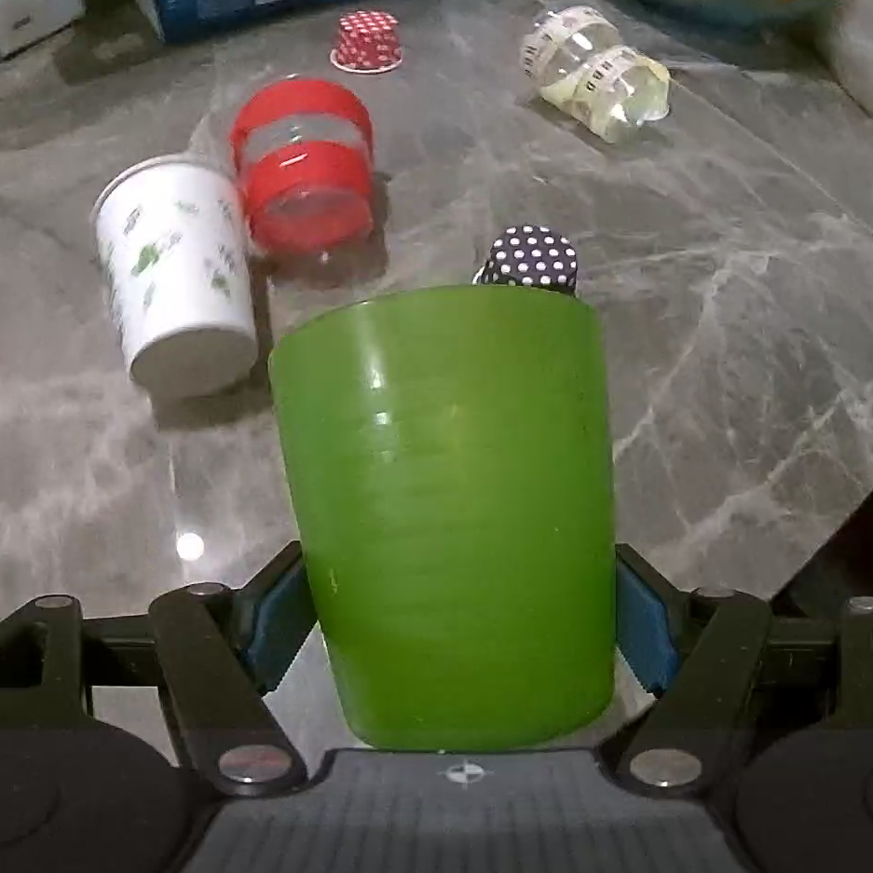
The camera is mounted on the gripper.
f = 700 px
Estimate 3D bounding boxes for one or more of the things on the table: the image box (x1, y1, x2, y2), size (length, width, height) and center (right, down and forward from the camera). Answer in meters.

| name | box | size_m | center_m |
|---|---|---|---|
| white paper cup | [93, 155, 259, 398] | [0.078, 0.059, 0.066] | [-0.102, -0.058, 0.259] |

